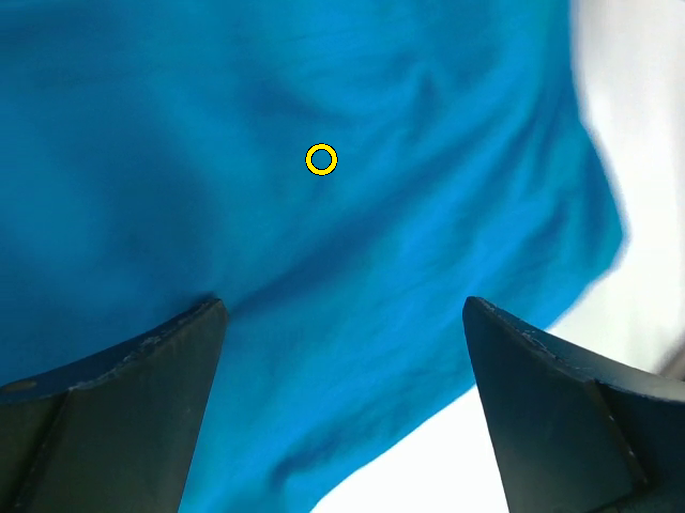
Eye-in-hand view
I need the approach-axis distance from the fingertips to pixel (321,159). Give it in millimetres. 46 millimetres.
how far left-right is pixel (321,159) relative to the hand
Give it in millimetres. 7 millimetres left.
